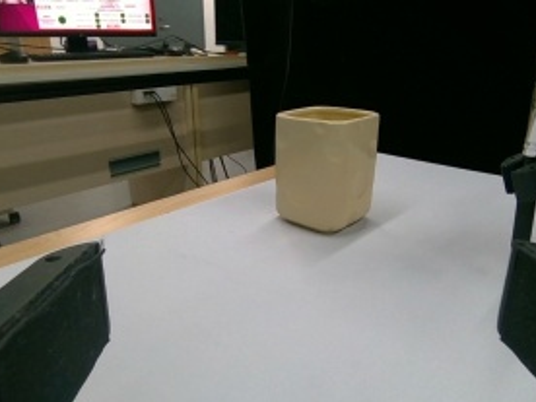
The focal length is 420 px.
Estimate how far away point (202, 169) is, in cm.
179.8
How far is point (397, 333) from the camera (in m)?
0.275
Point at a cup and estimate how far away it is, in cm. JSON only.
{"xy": [327, 134], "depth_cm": 36.9}
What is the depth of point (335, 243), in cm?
39.6
